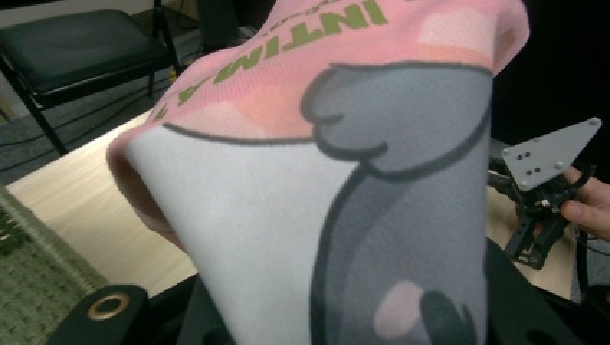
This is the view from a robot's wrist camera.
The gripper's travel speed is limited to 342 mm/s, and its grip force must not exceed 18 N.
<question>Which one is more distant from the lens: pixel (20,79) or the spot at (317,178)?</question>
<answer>pixel (20,79)</answer>
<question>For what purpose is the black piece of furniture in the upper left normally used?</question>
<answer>Sitting on</answer>
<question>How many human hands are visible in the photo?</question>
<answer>One hand</answer>
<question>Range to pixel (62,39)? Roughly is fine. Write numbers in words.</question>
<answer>nine hundred seventy-two millimetres</answer>
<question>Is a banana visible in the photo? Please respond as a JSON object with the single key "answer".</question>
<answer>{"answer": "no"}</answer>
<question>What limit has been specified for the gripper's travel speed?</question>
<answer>The gripper's travel speed is limited to 342 mm/s.</answer>
